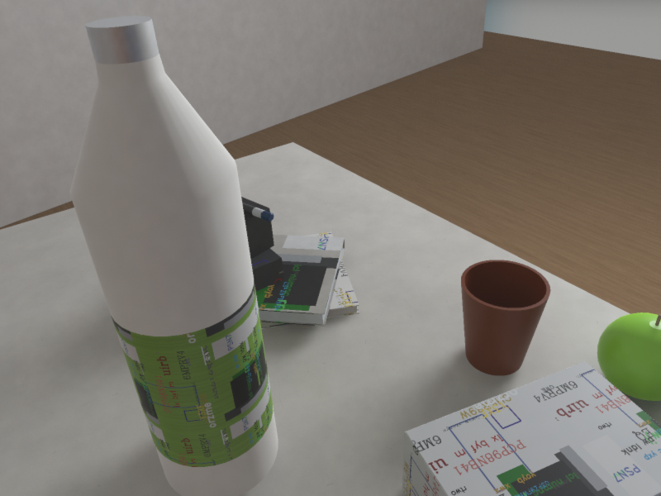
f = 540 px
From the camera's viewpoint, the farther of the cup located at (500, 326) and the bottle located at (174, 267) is the cup.
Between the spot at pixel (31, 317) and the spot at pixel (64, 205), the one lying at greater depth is the spot at pixel (64, 205).
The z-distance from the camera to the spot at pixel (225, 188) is 0.282 m.
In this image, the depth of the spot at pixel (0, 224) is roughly 2.428 m.
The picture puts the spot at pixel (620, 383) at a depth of 0.426 m.
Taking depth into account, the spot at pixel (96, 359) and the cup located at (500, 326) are 0.369 m apart.
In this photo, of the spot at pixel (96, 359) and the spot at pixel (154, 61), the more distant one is the spot at pixel (96, 359).
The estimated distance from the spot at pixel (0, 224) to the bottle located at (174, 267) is 2.569 m.
